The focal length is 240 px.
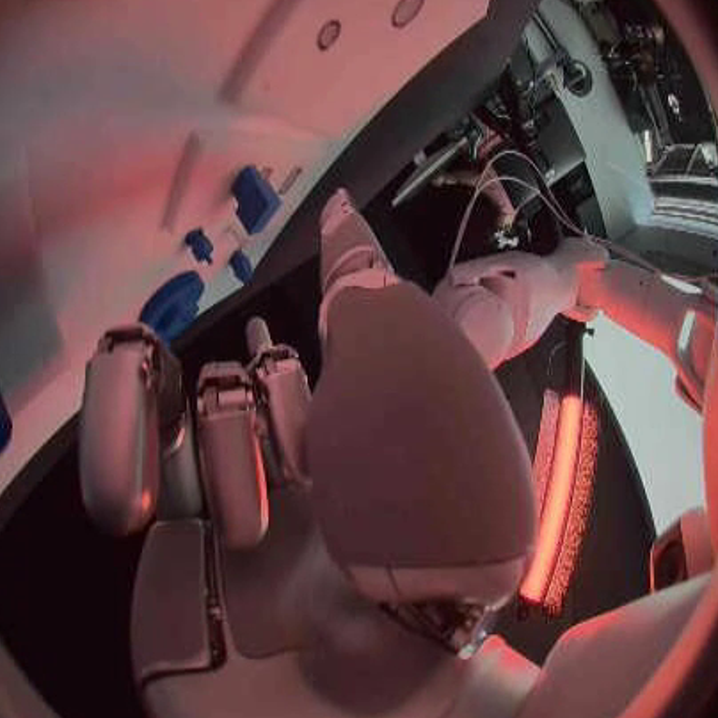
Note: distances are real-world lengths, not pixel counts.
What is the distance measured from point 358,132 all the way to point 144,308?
0.717 feet

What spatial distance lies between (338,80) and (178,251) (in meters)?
0.13

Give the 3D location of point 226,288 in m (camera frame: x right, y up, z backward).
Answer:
(-0.170, 0.072, -0.274)

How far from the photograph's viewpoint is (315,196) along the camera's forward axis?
258 mm

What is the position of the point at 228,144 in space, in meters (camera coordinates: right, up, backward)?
(-0.060, 0.081, -0.084)

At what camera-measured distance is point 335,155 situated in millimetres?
190

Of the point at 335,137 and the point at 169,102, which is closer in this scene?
the point at 169,102

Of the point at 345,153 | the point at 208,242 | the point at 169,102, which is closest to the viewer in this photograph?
the point at 169,102

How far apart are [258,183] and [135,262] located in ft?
0.26

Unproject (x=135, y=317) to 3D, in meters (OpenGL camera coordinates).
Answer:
(-0.165, 0.023, -0.128)

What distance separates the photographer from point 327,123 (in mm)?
130

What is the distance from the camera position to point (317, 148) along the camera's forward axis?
6.02 inches

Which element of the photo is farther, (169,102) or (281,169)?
(281,169)

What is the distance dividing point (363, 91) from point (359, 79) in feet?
0.06

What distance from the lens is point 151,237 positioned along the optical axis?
9.0 cm

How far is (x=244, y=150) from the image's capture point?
0.313ft

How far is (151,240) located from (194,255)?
0.115 feet

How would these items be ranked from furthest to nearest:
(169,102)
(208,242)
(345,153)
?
(345,153) → (208,242) → (169,102)

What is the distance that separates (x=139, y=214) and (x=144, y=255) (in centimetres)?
3.2

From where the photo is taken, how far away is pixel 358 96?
0.12 metres

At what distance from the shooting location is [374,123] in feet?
0.62

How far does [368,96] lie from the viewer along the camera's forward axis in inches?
5.24
